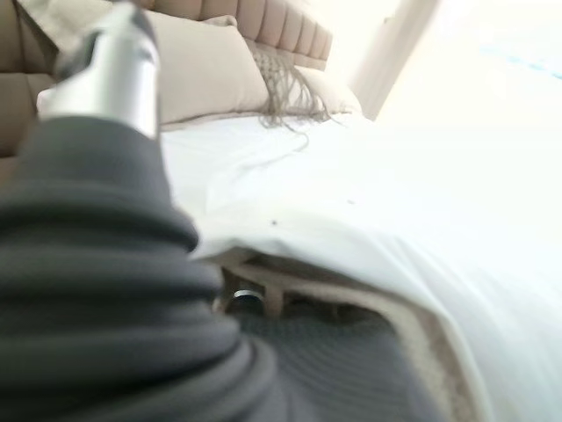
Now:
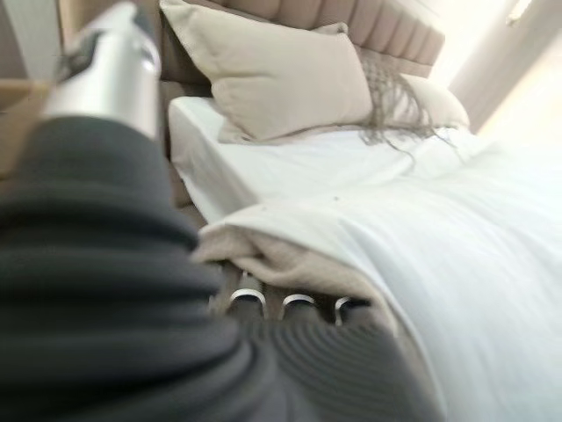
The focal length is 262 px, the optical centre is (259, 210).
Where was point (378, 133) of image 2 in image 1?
[277, 118]
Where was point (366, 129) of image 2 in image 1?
[266, 115]
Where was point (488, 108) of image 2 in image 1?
[380, 98]
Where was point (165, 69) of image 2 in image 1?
[30, 61]
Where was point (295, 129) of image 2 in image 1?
[188, 115]
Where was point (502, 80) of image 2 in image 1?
[388, 72]
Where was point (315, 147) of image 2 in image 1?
[211, 132]
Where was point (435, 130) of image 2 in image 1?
[331, 115]
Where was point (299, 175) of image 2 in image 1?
[192, 157]
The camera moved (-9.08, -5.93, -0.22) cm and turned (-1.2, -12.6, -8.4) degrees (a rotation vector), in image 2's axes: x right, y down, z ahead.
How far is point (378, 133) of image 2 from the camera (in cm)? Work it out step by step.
Match in image 1: (277, 118)
Lens distortion: small
Corrected for the turn = (277, 118) rotated by (1.2, 12.6, 8.4) degrees = (352, 116)
Parallax in x = 352 - 378 = -26 px
Pixels from centre = 352 - 259 = 93 px
Depth = (focal length * move right - pixels from centre * move ahead) / parallax = (262 * (-9.08) - 93 * (-0.22)) / (-26) = (-2378.96 - (-20.46)) / (-26) = -2358.5 / (-26) = 90.7 cm
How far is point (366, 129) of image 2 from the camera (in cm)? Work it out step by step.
Match in image 1: (266, 115)
Lens distortion: small
Corrected for the turn = (266, 115) rotated by (1.2, 12.6, 8.4) degrees = (340, 112)
Parallax in x = 340 - 366 = -26 px
Pixels from centre = 340 - 259 = 81 px
Depth = (focal length * move right - pixels from centre * move ahead) / parallax = (262 * (-9.08) - 81 * (-0.22)) / (-26) = (-2378.96 - (-17.82)) / (-26) = -2361.14 / (-26) = 90.8 cm
